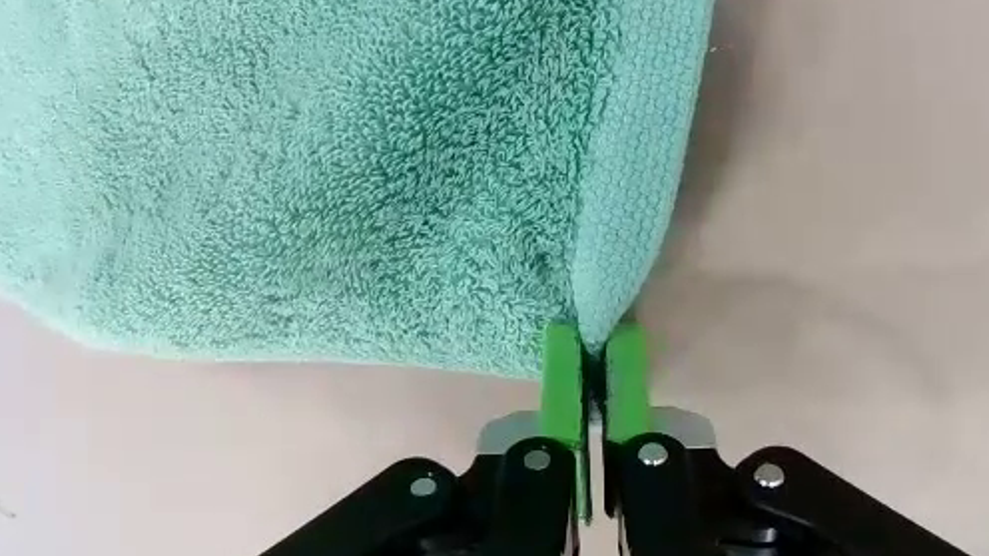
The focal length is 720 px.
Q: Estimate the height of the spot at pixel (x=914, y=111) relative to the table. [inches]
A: Roughly 0.0 inches.
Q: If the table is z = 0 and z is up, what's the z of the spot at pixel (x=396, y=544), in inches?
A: Roughly 2.9 inches.
